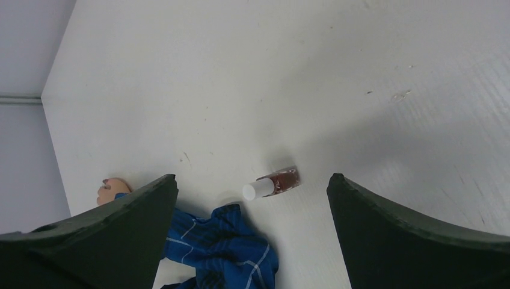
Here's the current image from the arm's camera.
As viewed by the camera, the cloth at pixel (215,244) sits, relative to the gripper fingers, on the left.
The correct sideways move for the gripper to avoid the bottle is to the left.
the on-screen vertical direction for getting the bottle to the cloth at pixel (215,244) is down
